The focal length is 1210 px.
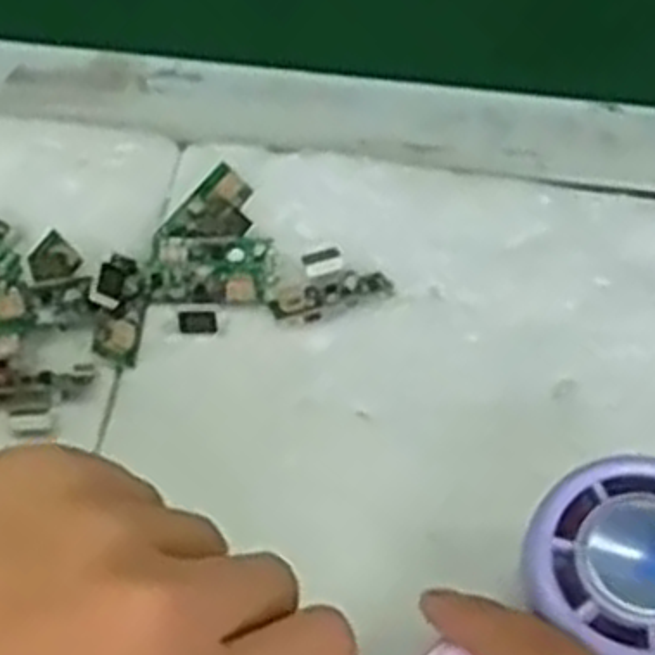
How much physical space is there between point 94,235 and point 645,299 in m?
0.180

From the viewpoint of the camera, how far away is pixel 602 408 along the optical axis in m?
0.369

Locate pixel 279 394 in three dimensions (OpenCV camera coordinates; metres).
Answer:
(-0.014, 0.021, 0.371)

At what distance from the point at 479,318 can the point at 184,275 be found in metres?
0.094

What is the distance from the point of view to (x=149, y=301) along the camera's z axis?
39.0 cm

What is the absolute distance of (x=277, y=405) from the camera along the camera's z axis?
36.9 centimetres

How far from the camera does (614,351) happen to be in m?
0.382

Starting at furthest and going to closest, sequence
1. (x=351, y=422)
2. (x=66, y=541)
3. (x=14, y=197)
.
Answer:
(x=14, y=197) → (x=351, y=422) → (x=66, y=541)

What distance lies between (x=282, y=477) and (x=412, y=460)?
0.128 ft

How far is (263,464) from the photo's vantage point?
0.358 meters

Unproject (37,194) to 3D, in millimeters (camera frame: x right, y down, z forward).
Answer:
(-94, -43, 411)

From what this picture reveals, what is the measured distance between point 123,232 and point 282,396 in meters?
0.080

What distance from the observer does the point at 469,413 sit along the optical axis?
1.212ft

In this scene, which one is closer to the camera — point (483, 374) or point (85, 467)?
point (85, 467)

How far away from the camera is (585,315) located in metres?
0.389

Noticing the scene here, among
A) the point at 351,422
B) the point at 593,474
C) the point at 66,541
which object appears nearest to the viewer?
the point at 66,541

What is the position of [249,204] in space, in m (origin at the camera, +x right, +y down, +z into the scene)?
(-0.025, -0.040, 0.411)

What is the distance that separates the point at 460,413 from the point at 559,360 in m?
0.038

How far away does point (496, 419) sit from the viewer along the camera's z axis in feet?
1.209

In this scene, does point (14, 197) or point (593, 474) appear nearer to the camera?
point (593, 474)

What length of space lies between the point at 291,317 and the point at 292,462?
5.0cm

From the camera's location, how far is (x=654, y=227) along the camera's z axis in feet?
1.352

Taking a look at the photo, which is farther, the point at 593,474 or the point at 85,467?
the point at 593,474
